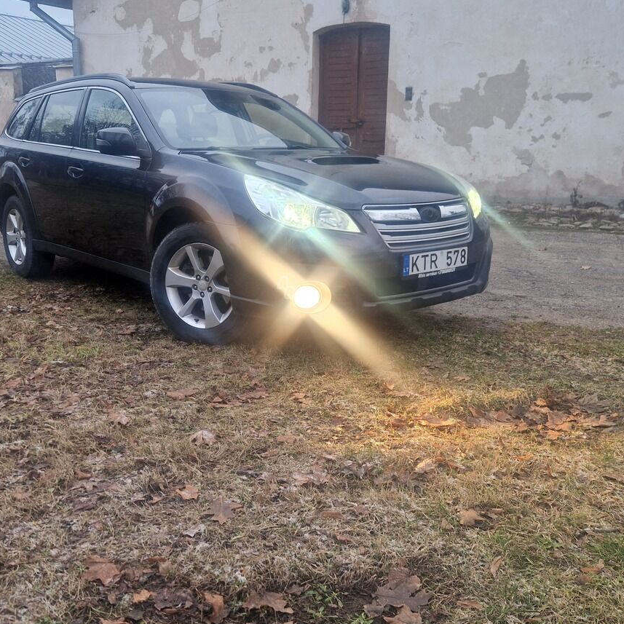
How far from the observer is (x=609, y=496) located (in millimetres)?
2745

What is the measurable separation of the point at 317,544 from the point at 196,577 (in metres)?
0.43

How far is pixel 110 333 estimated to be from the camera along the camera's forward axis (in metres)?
4.75

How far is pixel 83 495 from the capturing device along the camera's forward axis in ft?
8.87

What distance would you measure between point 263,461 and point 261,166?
1.95 meters

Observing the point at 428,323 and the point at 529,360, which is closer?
the point at 529,360

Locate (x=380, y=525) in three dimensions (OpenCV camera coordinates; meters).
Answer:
(0.24, 0.75, 2.55)

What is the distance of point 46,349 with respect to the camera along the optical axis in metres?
4.40

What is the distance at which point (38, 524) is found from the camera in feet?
8.21

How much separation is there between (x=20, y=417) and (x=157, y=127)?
7.32 feet

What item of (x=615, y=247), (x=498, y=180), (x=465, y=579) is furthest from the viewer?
(x=498, y=180)

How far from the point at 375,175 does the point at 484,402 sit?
157 cm

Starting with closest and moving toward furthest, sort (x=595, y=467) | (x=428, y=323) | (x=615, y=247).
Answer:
(x=595, y=467) → (x=428, y=323) → (x=615, y=247)

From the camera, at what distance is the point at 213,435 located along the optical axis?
322cm

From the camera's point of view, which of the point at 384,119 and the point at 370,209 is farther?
the point at 384,119

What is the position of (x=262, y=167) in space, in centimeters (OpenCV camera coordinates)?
(-29, -86, 422)

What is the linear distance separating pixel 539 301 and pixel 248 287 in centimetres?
278

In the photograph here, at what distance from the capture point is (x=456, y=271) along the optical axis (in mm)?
4392

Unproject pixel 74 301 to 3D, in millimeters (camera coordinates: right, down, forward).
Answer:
(-1880, -87, 5592)

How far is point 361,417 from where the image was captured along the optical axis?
3462 mm

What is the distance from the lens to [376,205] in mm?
4002

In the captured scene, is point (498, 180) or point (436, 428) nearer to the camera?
point (436, 428)

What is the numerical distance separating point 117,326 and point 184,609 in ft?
10.0
